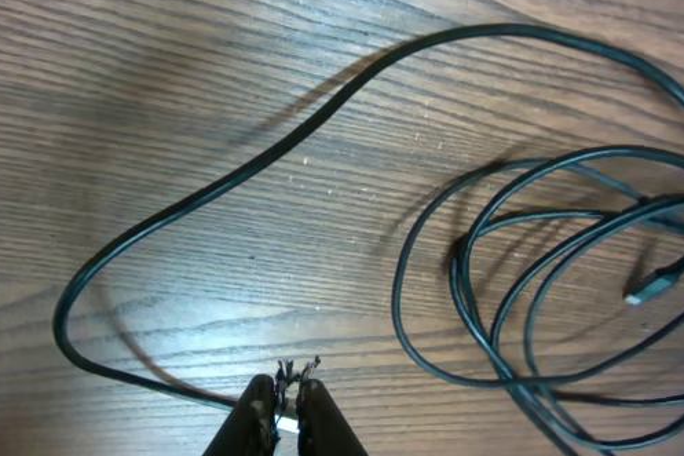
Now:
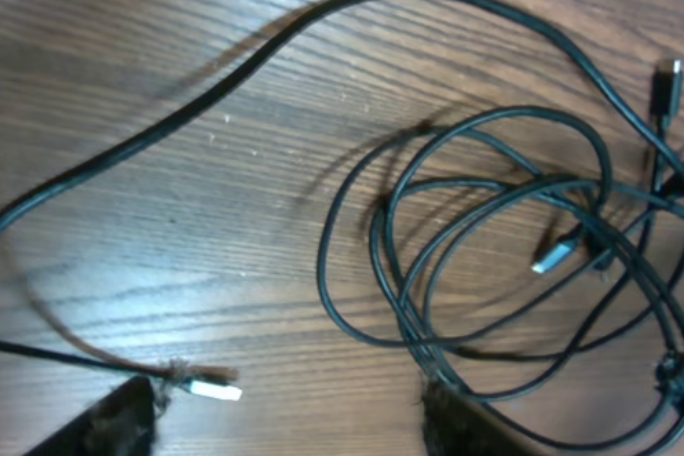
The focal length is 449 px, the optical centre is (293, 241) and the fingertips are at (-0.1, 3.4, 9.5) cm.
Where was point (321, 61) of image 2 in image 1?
[394, 102]
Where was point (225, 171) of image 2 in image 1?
[301, 209]
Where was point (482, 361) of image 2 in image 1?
[570, 403]
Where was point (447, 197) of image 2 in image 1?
[523, 231]
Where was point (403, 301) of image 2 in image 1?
[495, 338]
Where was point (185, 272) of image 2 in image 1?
[262, 305]
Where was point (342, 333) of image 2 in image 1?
[417, 368]
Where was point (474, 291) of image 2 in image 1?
[552, 327]
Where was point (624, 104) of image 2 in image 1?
out of view
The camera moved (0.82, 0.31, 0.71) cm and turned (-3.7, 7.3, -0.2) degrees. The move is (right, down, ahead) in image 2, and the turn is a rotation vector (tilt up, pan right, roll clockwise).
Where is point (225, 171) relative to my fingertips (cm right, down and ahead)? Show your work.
Same point in image 1: (301, 209)
Lens distortion: small
Corrected for the turn = (301, 209) rotated by (3.7, -7.3, 0.2) degrees = (244, 179)
Disparity in x = 244 − 225 = 19 px
Pixels from centre = 244 − 293 = -49 px
Depth = (focal length × move right − pixels from centre × move ahead) ÷ disparity = (449 × 0.82 − (-49) × 0.71) ÷ 19 = (368.18 − (-34.79)) ÷ 19 = 402.97 ÷ 19 = 21.2 cm
Right of the camera = (x − centre x) × depth ÷ focal length = (225 − 293) × 21.2 ÷ 449 = -3.2 cm
Down from the camera = (y − centre y) × depth ÷ focal length = (171 − 241) × 21.2 ÷ 449 = -3.3 cm
Offset = (right, down, depth) − fingertips = (-3.2, -3.3, 21.2) − (-0.1, 3.4, 9.5) = (-3.1, -6.7, 11.7) cm
Between the fingers? no
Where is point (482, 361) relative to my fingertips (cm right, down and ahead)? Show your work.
Same point in image 1: (570, 403)
Lens distortion: small
Corrected for the turn = (570, 403) rotated by (3.7, -7.3, 0.2) degrees = (491, 362)
Disparity in x = 491 − 482 = 9 px, too small to triangulate
Depth ≈ 31.3 cm
Right of the camera = (x − centre x) × depth ÷ focal length = (482 − 293) × 31.3 ÷ 449 = 13.2 cm
Down from the camera = (y − centre y) × depth ÷ focal length = (361 − 241) × 31.3 ÷ 449 = 8.4 cm
Offset = (right, down, depth) − fingertips = (13.2, 8.4, 31.3) − (-0.1, 3.4, 9.5) = (13.3, 5.0, 21.8) cm
Between the fingers? no
